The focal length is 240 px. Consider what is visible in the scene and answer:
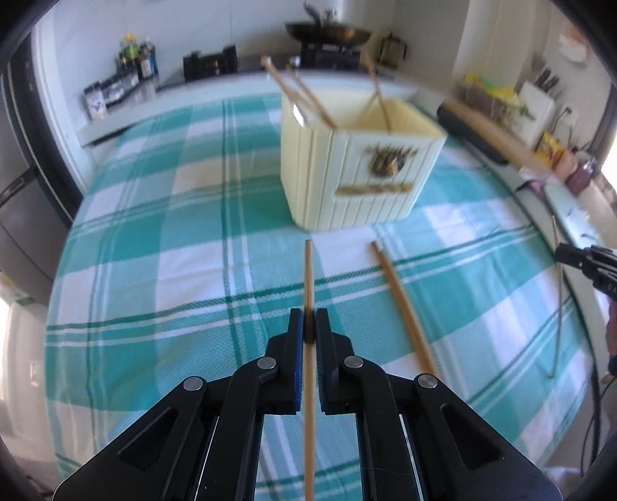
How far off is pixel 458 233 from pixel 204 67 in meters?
0.832

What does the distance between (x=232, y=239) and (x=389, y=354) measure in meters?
0.202

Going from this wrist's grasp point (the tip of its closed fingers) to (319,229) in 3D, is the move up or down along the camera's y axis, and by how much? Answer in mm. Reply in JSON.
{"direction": "up", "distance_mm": 64}

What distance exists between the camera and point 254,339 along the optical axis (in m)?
0.196

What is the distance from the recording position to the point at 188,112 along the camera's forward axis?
1.483 feet

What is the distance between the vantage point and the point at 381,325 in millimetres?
213

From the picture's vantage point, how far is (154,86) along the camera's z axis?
19.80 inches

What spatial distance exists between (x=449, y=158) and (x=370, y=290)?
39.9 centimetres

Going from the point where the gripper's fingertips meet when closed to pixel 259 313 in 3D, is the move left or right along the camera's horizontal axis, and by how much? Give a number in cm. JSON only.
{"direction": "left", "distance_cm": 4.2}

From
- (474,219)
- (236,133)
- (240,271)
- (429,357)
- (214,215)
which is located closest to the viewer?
(429,357)

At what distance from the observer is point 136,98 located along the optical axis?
1.465 feet

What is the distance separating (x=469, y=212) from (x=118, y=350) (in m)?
0.510

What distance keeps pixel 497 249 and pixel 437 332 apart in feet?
0.652

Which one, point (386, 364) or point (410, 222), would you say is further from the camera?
point (410, 222)

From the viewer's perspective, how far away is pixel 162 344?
0.181m

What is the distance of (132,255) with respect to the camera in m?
0.231

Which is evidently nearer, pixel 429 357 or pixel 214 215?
pixel 429 357

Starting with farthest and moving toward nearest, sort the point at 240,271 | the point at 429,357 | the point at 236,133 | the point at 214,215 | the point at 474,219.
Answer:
the point at 236,133
the point at 474,219
the point at 214,215
the point at 240,271
the point at 429,357

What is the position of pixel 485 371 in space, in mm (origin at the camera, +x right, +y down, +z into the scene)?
(196, 127, 181)

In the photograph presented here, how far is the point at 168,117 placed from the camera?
441 millimetres

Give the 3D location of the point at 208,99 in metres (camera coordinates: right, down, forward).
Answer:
(-0.247, -0.392, 0.470)

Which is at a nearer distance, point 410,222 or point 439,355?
point 439,355

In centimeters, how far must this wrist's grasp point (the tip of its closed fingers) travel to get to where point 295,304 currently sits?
9.0

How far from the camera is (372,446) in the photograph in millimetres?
41

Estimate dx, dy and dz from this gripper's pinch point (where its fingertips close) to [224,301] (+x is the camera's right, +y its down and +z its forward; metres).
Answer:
(-0.077, 0.010, 0.084)

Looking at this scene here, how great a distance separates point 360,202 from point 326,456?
245 mm

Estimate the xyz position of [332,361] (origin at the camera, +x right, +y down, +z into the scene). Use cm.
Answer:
(0.9, 3.6, 7.4)
